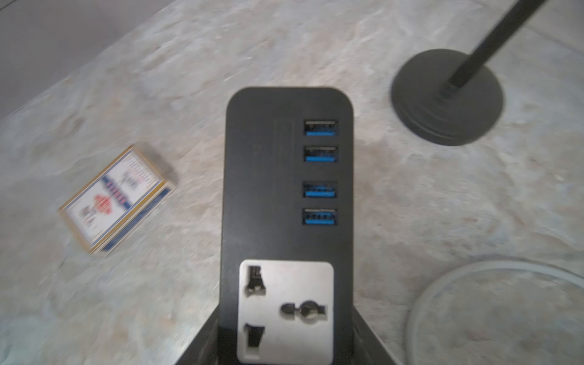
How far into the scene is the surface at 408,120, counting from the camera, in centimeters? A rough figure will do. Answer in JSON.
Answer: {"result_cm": 22}
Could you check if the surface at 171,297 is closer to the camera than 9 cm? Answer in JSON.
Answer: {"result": false}
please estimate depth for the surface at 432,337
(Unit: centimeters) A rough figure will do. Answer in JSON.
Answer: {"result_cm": 17}
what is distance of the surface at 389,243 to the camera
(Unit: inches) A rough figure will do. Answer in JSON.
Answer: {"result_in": 8}
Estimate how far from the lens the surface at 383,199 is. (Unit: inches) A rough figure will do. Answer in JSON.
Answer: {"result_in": 8}
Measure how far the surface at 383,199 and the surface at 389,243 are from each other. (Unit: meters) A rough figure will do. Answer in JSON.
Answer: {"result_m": 0.04}
